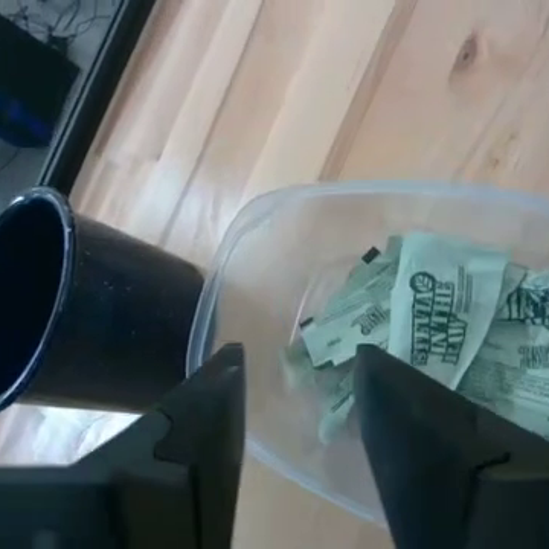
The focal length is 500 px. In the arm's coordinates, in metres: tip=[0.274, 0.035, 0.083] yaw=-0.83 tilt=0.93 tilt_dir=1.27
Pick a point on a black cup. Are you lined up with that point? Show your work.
Black cup: pixel (55, 327)
Spot straight below the gripper: (421, 415)
Offset right in the image ≈ -0.106 m
Offset up in the image ≈ 0.031 m
Image right, in the arm's axes = (cos(yaw), sin(yaw)) = (cos(-0.83), sin(-0.83)) = (0.675, -0.738)
Image up, in the arm's axes = (-sin(yaw), cos(yaw)) = (0.738, 0.675)
Move = offset right * image right + offset up * image up = -0.106 * (0.675, -0.738) + 0.031 * (0.738, 0.675) = (-0.049, 0.099) m
Target = tip + move = (0.274, 0.035) + (-0.049, 0.099) = (0.225, 0.134) m
Length of the move = sqrt((-0.049)^2 + 0.099^2) = 0.110 m
Lined up (within 0.02 m)? 0.110 >= 0.02, so no
